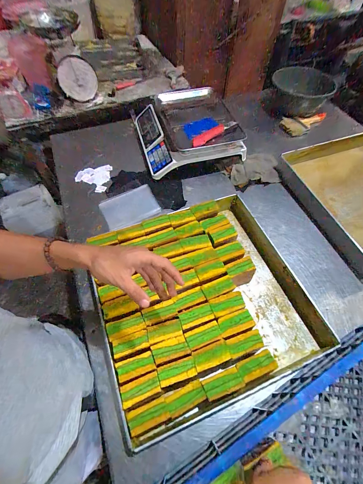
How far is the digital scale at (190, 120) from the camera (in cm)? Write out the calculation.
Edges: (141, 148), (240, 126)
True size ~ 36.4 cm
Apparent size = sqrt((240 - 141)**2 + (148 - 126)**2) = 101 px
Focal length ~ 230 px
Depth = focal length * true size / apparent size = 230 * 36.4 / 101 = 82.9 cm
